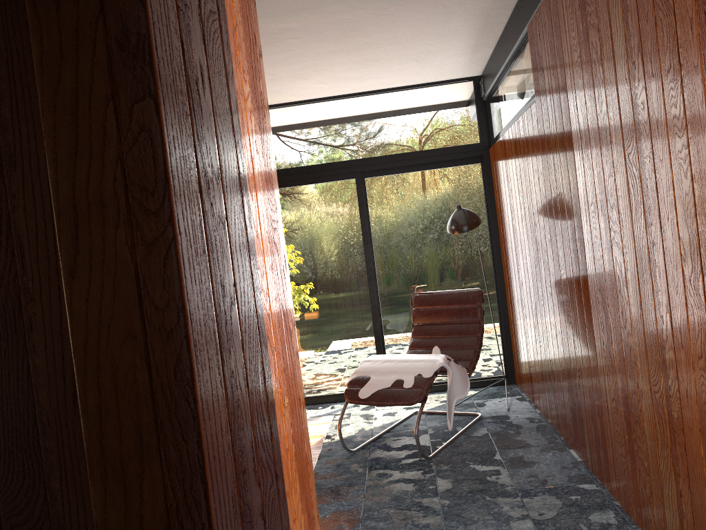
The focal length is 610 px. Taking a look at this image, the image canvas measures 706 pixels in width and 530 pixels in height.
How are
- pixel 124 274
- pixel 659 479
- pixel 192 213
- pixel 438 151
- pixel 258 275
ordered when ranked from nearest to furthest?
pixel 124 274 → pixel 192 213 → pixel 258 275 → pixel 659 479 → pixel 438 151

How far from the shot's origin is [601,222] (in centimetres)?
253

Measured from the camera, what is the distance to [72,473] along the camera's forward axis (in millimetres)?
1392

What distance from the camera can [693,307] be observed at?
1.81m

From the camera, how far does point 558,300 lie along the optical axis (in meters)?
3.40

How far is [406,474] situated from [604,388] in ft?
4.01

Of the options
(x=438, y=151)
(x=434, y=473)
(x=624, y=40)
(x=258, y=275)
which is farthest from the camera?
(x=438, y=151)

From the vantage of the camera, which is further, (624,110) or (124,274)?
(624,110)

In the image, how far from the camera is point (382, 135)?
5135 millimetres

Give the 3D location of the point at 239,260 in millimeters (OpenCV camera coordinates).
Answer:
(-192, -8, 1033)

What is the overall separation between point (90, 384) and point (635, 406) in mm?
2205

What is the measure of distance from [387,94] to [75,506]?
4.32 m

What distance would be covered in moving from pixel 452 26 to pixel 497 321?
2.45m

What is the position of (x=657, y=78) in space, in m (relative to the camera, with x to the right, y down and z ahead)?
(0.93, -0.57, 1.87)

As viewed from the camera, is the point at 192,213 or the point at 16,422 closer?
the point at 192,213

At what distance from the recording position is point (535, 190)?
3.62 metres

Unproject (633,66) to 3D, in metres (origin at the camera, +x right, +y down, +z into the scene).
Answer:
(0.93, -0.66, 2.03)

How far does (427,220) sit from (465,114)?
3.04ft

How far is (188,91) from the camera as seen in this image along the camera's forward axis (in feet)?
2.84

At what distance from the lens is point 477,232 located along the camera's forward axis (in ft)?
16.9

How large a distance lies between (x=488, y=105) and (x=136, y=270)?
15.3 ft

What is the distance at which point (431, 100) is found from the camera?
5.09 metres

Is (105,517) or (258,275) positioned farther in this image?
(258,275)
